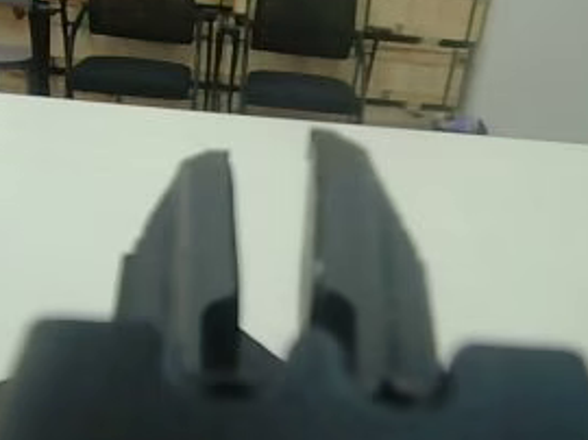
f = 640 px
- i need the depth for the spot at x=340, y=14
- 2.41 metres
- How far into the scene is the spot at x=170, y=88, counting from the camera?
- 2.22 metres
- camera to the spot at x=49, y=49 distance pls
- 2.12 metres
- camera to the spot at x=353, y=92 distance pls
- 2.44 metres
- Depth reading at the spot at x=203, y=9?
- 2.43 metres
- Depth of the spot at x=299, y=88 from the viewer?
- 2.36 metres
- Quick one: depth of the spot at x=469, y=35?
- 2.57 metres
